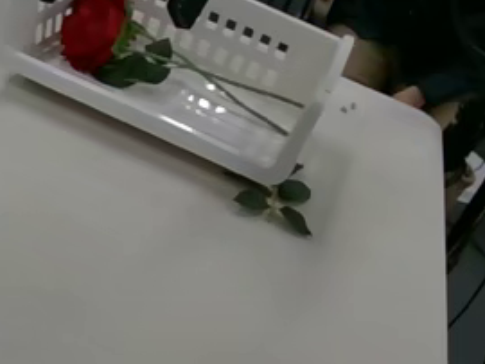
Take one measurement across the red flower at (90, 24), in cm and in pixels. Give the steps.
True size ~ 6.1 cm
Opposite edges: (68, 16), (117, 34)
Apparent size = sqrt((117 - 68)**2 + (34 - 16)**2) = 52 px
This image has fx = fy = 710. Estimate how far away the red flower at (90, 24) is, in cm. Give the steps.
Distance from the camera = focal length * true size / apparent size = 710 * 6.1 / 52 = 83.3 cm
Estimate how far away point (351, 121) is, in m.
1.010
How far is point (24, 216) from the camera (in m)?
0.627
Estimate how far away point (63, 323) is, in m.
0.545
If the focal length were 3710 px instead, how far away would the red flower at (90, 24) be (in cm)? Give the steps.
Distance from the camera = focal length * true size / apparent size = 3710 * 6.1 / 52 = 435.2 cm
